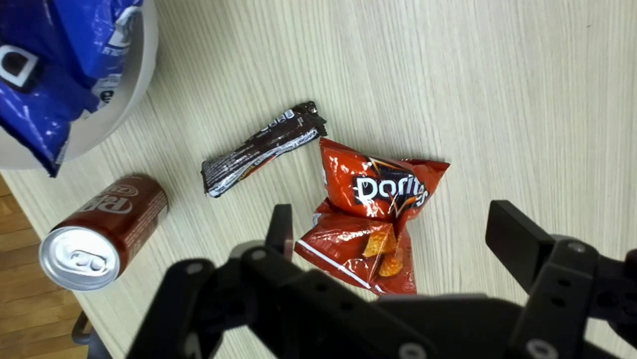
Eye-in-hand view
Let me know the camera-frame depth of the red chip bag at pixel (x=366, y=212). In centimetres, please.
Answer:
Approximately 31.0 cm.
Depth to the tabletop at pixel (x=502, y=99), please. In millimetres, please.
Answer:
Approximately 344 mm.
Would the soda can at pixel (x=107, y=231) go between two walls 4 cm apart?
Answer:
No.
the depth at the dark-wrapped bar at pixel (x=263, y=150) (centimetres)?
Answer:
Approximately 32.8 cm.
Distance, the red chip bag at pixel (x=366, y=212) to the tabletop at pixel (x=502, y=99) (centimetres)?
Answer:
Approximately 17.2 cm.
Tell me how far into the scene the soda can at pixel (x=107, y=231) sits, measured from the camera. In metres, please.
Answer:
Approximately 0.264 m.
